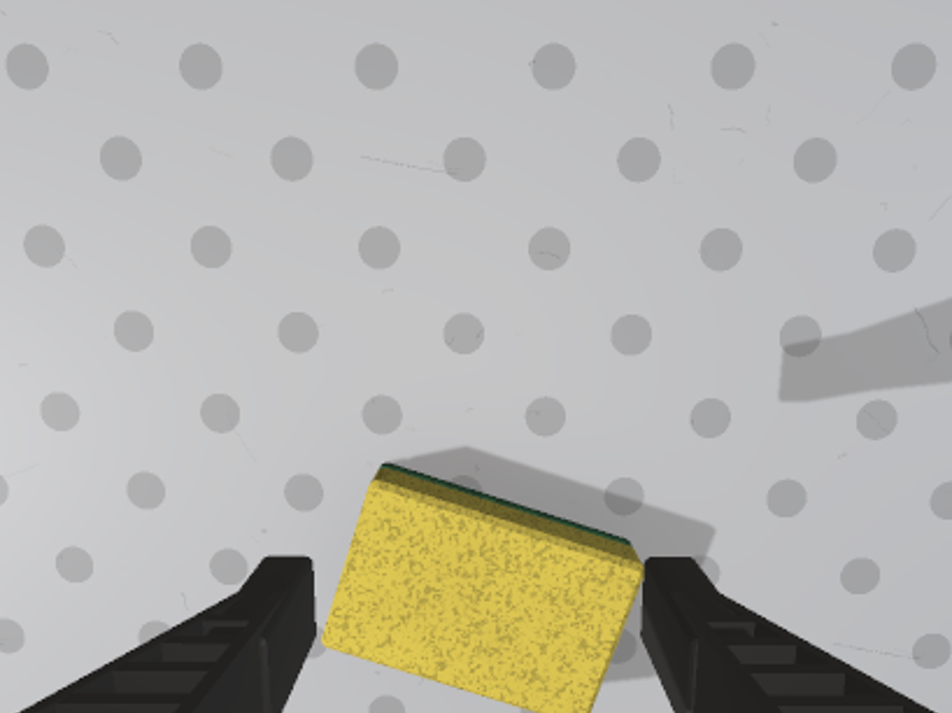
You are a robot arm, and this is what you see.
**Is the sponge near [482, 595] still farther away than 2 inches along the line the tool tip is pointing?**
yes

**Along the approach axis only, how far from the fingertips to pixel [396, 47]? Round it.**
Looks like 0.11 metres.

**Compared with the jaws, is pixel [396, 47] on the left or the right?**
It's left for pixel [396, 47].

